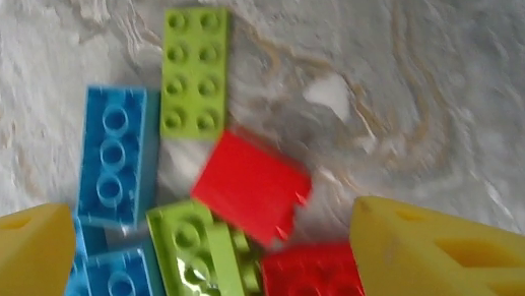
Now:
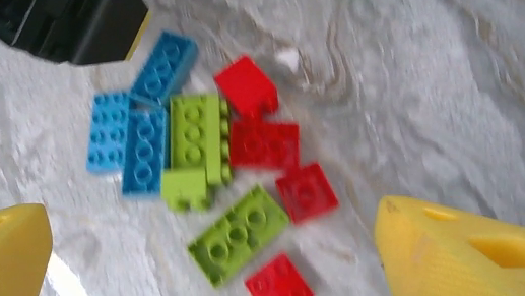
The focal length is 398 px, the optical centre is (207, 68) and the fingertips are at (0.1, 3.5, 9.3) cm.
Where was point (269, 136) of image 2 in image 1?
[333, 279]
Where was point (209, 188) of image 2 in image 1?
out of view
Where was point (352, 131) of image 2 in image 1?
[468, 219]
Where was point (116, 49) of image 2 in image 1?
out of view
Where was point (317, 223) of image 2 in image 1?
out of view
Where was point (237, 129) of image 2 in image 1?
[268, 268]
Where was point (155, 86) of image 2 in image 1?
[114, 190]
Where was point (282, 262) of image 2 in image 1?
out of view
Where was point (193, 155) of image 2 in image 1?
out of view
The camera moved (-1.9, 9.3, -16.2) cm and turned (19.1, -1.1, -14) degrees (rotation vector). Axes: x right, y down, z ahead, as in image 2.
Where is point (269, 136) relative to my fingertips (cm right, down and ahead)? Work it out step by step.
Match in image 1: (333, 279)
Lens distortion: small
Corrected for the turn = (333, 279) rotated by (-19.1, 1.1, 14) degrees = (290, 534)
Shift in y = 534 - 136 = 398 px
Pixels from centre = 534 - 68 = 466 px
Depth = (focal length * move down - pixels from centre * move ahead) / shift = (398 * 9.3 - 466 * (-16.2)) / 398 = (3701.4 - (-7549.2)) / 398 = 11250.6 / 398 = 28.3 cm
Right of the camera = (x - centre x) * depth / focal length = (269 - 207) * 28.3 / 398 = 4.4 cm
Down from the camera = (y - centre y) * depth / focal length = (136 - 68) * 28.3 / 398 = 4.8 cm
From the fingertips = (right, down, depth) - fingertips = (4.4, 4.8, 28.3) - (0.1, 3.5, 9.3) = (4.3, 1.3, 19.0) cm
If I closed now, would that point be between the fingertips? no
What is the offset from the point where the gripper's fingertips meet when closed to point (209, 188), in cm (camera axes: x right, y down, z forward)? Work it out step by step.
Match in image 1: out of view, so can't triangulate
Depth: about 27.5 cm
Right of the camera = (x - centre x) * depth / focal length = (209 - 207) * 27.5 / 398 = 0.1 cm
Down from the camera = (y - centre y) * depth / focal length = (188 - 68) * 27.5 / 398 = 8.3 cm
From the fingertips = (right, down, depth) - fingertips = (0.1, 8.3, 27.5) - (0.1, 3.5, 9.3) = (0.0, 4.8, 18.2) cm
If I closed now, would that point be between the fingertips? no
